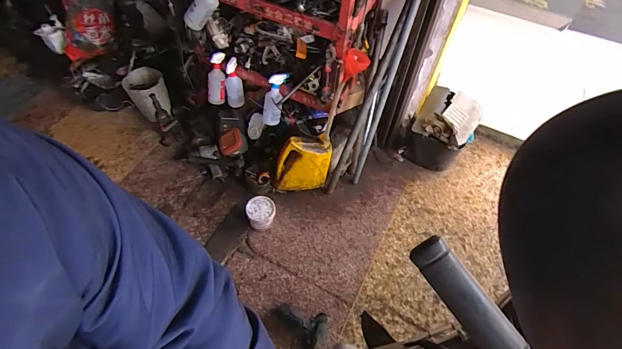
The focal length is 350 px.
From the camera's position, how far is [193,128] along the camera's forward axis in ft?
5.694

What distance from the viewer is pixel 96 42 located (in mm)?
2025

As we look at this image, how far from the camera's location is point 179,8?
1.294 m

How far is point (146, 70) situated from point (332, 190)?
111.7 cm

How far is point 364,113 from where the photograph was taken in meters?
1.416

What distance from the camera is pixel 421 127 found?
1.616 metres

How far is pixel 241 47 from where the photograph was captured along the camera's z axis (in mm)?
1454

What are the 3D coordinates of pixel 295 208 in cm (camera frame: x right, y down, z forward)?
(-7.0, 15.4, 159.3)

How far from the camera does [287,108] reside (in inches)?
62.86

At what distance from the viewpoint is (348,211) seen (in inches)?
62.91

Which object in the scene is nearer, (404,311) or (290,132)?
(404,311)

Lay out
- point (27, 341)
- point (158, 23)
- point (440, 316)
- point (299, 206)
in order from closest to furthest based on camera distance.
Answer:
point (27, 341) → point (440, 316) → point (299, 206) → point (158, 23)

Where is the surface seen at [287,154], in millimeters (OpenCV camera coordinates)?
(-99, -83, 1457)

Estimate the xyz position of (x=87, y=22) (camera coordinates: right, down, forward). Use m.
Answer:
(-1.241, -0.841, 1.953)

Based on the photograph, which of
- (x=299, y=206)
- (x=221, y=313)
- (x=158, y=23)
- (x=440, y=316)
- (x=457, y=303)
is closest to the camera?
(x=457, y=303)

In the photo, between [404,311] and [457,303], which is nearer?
[457,303]

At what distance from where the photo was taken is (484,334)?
0.883ft

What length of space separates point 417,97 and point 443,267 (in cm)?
145.1

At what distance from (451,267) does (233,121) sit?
151.3 centimetres

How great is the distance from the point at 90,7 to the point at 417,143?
184.9cm

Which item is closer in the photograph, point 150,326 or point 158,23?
point 150,326

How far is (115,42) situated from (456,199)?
2051mm

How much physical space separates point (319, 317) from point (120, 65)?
1.736m
